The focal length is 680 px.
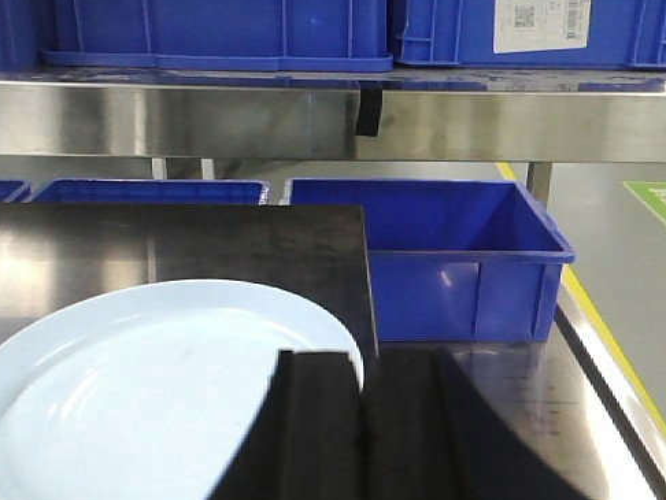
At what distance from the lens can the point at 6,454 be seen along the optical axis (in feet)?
1.019

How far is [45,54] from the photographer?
0.646 m

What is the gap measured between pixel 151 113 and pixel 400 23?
29.7 centimetres

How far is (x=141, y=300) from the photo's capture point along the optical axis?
1.349 feet

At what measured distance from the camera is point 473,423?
91 millimetres

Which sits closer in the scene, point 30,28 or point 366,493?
point 366,493

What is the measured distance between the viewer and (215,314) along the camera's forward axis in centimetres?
41.5

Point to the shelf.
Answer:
(335, 119)

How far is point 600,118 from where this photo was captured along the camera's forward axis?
535 mm

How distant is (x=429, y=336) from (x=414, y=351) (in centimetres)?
99.5

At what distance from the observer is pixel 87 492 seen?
297mm

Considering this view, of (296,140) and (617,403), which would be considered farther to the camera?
(617,403)

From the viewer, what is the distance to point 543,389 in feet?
3.325

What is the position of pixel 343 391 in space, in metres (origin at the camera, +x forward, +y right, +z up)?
(0.100, 0.002, -0.021)

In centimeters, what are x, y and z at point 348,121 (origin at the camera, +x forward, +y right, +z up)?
(53.8, 1.3, 10.4)

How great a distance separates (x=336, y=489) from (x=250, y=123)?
0.477 m

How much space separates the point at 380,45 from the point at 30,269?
0.394 m
